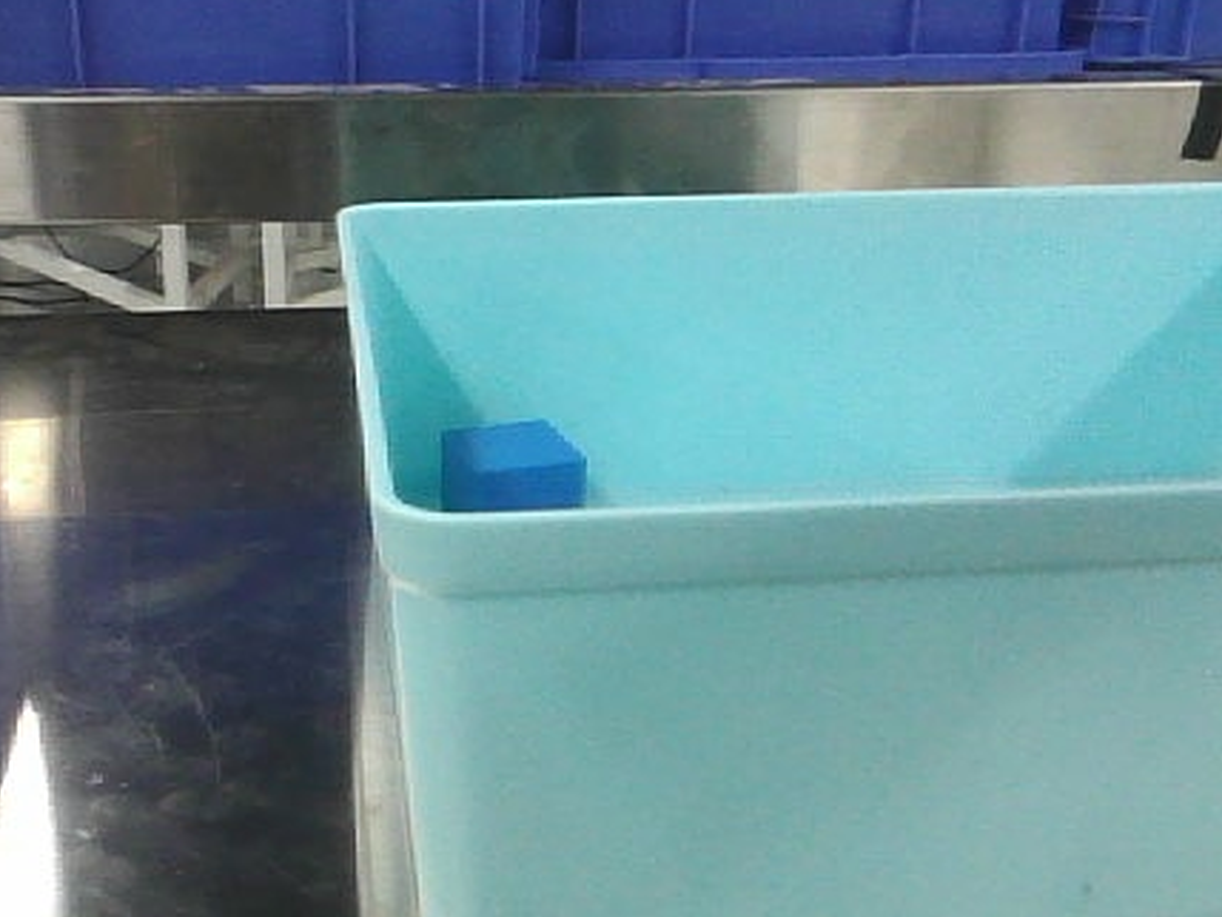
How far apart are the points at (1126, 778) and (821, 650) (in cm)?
7.0
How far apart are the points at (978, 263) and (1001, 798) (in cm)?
25.3
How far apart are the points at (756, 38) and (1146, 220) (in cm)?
42.3
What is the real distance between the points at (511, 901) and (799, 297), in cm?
26.5
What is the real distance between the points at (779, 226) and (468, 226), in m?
0.100
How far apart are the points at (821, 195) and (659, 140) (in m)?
0.231
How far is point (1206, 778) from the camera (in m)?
0.263
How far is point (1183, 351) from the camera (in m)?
0.478
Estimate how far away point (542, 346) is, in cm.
45.8
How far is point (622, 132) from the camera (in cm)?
66.9
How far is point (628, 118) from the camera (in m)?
0.668
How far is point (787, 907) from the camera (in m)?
0.267
